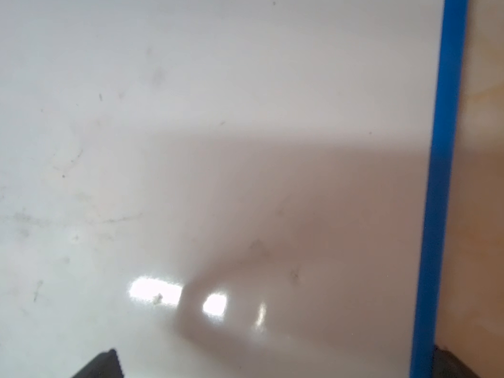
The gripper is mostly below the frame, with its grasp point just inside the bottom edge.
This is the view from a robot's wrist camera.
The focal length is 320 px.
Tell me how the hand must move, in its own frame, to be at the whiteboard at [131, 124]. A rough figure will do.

Left: 5 centimeters; up: 6 centimeters; forward: 6 centimeters

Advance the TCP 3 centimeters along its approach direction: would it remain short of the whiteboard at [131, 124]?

Yes

